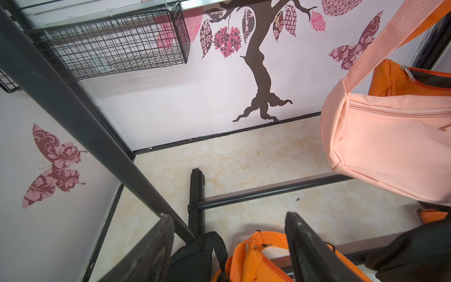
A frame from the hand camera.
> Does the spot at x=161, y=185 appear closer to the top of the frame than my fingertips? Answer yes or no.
Yes.
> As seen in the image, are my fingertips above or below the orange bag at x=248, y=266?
Above.
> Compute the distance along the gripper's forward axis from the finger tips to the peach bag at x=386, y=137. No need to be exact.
0.14 meters.
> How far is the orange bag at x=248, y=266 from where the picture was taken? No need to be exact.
0.30 meters.
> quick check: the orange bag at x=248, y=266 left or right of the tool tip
Right.
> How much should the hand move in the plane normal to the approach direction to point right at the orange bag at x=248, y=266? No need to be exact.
0.04 meters right and 0.25 meters down.
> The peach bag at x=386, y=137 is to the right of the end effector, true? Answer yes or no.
Yes.
